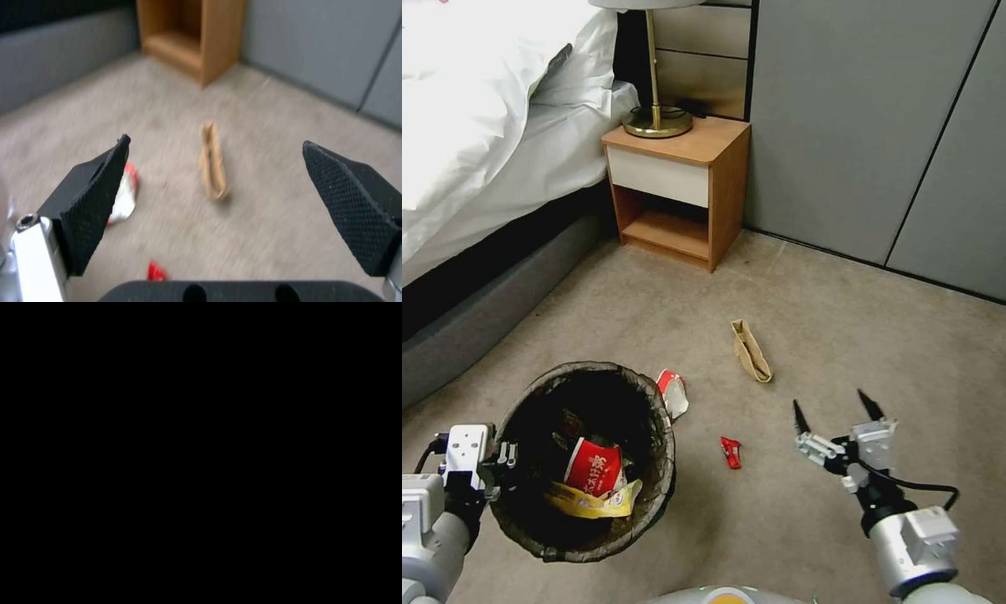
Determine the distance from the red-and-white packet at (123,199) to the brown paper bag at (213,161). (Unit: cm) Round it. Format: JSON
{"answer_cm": 23}

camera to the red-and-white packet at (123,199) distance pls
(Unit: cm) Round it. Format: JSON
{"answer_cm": 50}

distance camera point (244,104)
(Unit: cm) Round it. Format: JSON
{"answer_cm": 80}

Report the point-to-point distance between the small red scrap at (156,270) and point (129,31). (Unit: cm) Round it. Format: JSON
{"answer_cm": 92}

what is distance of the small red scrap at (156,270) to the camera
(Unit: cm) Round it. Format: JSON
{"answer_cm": 41}

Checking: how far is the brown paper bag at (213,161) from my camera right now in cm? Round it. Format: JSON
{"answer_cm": 53}

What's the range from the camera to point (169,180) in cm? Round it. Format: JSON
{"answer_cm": 56}

